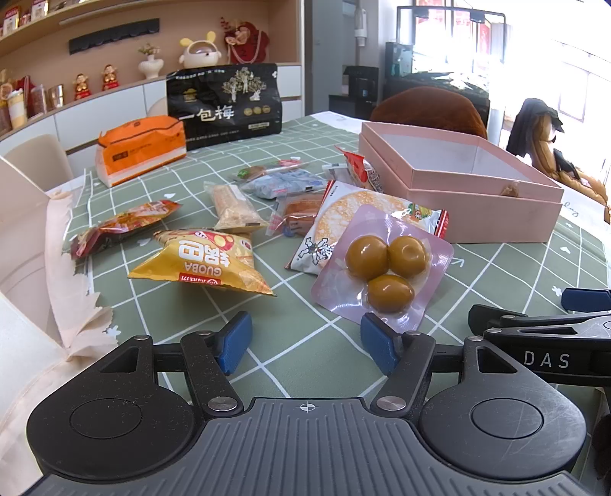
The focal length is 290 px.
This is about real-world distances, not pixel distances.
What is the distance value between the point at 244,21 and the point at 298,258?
173.4 cm

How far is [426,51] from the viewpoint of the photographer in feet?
6.785

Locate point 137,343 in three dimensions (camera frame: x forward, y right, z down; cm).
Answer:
(8.3, -5.8, 3.1)

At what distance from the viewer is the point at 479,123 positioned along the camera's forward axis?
2.783 feet

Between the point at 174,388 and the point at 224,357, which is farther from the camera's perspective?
the point at 174,388

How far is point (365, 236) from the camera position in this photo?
18.5 centimetres

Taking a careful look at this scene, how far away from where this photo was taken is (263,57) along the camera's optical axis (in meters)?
1.429

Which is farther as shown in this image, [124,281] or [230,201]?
[230,201]

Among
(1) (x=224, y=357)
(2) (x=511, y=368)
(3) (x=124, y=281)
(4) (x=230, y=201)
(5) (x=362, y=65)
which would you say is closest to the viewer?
(2) (x=511, y=368)

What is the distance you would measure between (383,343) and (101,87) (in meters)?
1.570

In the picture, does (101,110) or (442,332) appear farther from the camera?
(101,110)

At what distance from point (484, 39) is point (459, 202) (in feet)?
14.191

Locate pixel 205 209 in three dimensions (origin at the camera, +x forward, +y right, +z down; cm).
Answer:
(29.1, -10.7, -4.6)

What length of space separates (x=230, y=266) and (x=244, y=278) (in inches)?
0.43

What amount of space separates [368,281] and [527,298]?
141mm

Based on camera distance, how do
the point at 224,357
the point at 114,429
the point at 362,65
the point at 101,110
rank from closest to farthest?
1. the point at 114,429
2. the point at 224,357
3. the point at 101,110
4. the point at 362,65

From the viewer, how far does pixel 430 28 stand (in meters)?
2.188

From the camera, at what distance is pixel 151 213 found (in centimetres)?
26.0

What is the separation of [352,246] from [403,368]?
11.3cm

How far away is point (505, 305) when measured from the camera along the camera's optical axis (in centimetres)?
17.4

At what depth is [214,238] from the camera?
0.622 ft

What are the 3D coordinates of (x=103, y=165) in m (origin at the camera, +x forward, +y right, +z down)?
(0.351, -0.317, -0.136)

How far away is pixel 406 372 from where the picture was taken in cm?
7.3
